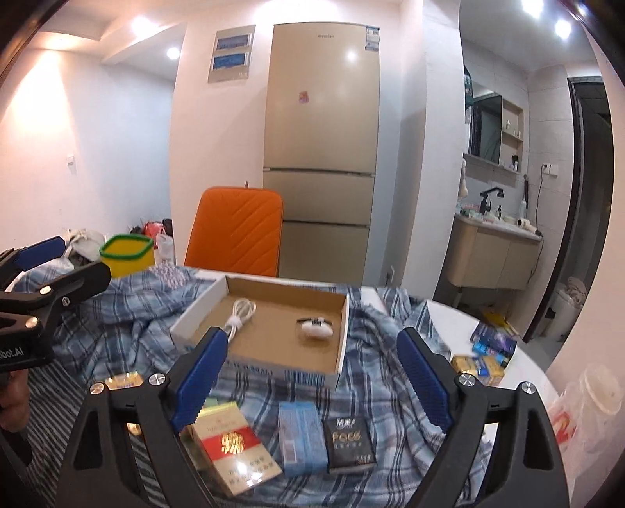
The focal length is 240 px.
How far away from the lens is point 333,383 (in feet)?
0.861

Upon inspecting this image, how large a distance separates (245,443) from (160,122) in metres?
3.744

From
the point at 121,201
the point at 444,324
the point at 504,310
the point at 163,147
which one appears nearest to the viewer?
the point at 444,324

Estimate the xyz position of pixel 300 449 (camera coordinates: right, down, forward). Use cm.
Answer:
(-1.1, 17.4, 17.5)

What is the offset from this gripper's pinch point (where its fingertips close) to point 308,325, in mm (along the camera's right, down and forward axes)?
(-7, 56, 220)

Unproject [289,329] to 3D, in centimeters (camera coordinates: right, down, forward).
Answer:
(-3.7, 10.7, 38.2)

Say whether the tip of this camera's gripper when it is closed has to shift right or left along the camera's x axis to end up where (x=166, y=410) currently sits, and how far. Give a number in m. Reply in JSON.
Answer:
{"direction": "left", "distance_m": 0.047}

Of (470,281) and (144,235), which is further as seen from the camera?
(144,235)

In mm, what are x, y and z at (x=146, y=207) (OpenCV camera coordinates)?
(-2296, -774, 2679)

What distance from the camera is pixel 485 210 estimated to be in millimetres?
1423

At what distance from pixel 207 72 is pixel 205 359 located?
1.982 m

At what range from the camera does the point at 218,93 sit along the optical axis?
129.6cm

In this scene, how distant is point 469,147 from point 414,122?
0.633 meters

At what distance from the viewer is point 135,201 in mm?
2479

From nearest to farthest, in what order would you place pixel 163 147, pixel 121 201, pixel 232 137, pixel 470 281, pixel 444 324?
pixel 444 324 → pixel 470 281 → pixel 232 137 → pixel 121 201 → pixel 163 147

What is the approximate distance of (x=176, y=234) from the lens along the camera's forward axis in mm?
1752

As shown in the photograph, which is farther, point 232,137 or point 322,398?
point 232,137

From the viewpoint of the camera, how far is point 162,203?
292.2cm

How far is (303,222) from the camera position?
44.37 inches

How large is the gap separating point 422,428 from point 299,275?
1.060 meters

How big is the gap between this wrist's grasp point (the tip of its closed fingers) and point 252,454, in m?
0.150

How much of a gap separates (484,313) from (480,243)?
3.042 feet

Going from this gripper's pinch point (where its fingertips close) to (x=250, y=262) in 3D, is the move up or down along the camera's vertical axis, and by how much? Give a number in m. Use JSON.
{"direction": "up", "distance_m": 0.040}

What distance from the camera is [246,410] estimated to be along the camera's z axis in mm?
234

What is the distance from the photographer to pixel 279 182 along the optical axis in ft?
3.467

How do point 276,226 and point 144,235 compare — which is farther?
point 144,235

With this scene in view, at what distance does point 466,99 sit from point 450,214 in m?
0.700
